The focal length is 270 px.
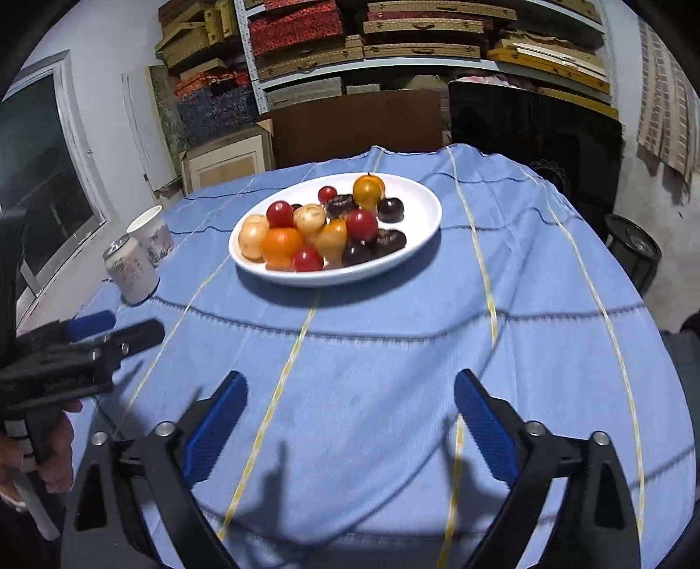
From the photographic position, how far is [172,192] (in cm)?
128.2

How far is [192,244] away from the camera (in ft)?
1.29

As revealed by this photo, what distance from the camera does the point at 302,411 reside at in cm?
17.4

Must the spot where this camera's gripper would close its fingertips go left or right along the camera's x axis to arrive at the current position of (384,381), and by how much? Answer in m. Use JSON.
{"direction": "right", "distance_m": 0.022}

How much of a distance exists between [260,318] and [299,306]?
0.04m

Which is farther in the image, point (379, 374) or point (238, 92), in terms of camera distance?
point (238, 92)

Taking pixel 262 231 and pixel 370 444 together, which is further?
pixel 262 231

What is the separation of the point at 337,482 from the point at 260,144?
1412 millimetres

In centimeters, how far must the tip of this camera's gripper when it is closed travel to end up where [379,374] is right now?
6.3

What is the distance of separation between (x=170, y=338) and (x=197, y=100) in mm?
1649

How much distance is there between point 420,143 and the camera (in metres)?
1.08

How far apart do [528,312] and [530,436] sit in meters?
0.17

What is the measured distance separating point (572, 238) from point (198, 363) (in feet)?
1.44

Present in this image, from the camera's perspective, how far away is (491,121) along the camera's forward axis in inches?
33.61

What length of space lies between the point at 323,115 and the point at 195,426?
53.02 inches

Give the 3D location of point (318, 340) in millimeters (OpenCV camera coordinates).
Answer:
(-27, 34, 217)

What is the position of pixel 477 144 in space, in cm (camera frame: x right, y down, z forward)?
(55.2, -67.6, 94.7)

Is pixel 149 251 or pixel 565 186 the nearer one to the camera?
pixel 149 251

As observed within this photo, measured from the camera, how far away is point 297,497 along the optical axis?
0.13 m

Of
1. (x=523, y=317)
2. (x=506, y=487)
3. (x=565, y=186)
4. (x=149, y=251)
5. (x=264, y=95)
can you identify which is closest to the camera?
(x=506, y=487)

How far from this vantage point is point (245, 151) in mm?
1167

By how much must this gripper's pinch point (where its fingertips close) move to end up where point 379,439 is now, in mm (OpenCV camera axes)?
(17, 52, 23)

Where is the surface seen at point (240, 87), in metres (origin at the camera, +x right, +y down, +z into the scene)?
(-0.608, -1.154, 1.041)

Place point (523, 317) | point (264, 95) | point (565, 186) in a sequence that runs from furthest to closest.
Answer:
point (264, 95) → point (565, 186) → point (523, 317)

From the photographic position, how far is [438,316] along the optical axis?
0.21m

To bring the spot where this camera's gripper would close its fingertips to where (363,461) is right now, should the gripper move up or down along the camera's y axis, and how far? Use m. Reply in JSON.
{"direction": "down", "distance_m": 0.063}

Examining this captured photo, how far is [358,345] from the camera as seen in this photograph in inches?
8.18
